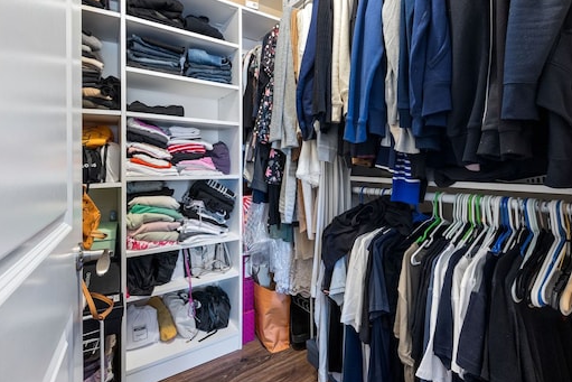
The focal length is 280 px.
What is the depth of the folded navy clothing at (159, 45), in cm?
157.9
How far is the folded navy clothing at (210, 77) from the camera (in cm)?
173.5
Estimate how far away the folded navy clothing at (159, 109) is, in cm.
160.6
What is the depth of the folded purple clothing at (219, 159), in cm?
183.7
